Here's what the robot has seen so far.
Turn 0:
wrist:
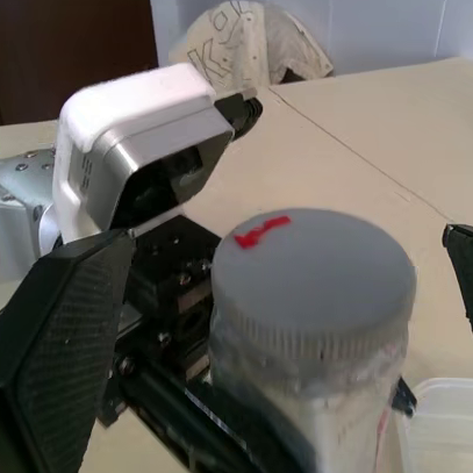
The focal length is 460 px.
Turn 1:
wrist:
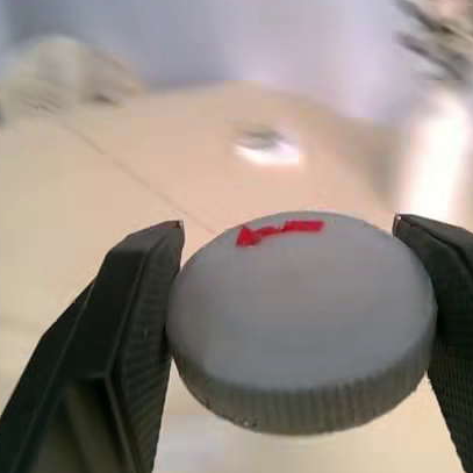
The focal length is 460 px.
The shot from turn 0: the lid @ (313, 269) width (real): 4.1 centimeters
